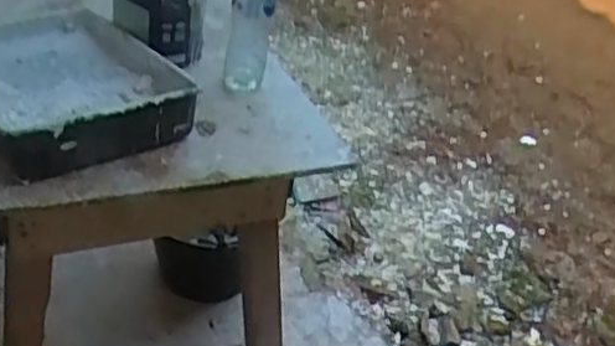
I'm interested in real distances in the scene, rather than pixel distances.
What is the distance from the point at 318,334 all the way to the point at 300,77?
1.411m

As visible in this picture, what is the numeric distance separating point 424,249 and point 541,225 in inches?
13.78

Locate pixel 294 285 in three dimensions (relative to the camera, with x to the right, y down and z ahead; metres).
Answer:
(-0.028, 0.241, 1.608)

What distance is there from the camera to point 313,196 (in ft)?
6.817

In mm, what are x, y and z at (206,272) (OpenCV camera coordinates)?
(-198, 194, 1468)

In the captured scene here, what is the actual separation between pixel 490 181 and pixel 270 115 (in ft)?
3.877

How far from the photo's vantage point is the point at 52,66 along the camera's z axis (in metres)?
1.176

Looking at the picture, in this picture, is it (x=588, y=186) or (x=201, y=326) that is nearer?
(x=201, y=326)

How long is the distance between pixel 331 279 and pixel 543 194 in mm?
755

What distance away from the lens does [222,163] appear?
108.1cm

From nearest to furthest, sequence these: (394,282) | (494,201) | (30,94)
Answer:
1. (30,94)
2. (394,282)
3. (494,201)

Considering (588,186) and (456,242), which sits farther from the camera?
(588,186)

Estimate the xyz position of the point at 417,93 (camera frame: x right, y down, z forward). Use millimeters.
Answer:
(377, -273, 2630)

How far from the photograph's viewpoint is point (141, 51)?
1187 millimetres

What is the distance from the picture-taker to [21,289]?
1.066 m

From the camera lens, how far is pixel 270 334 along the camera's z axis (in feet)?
4.296

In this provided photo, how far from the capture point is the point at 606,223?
2.093 meters

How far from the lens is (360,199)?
211.5 cm

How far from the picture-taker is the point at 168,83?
109.7 cm

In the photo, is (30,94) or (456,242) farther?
(456,242)

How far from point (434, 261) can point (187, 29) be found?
980 mm

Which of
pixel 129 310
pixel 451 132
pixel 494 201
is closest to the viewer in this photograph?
pixel 129 310

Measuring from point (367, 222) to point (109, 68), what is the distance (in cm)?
101.6
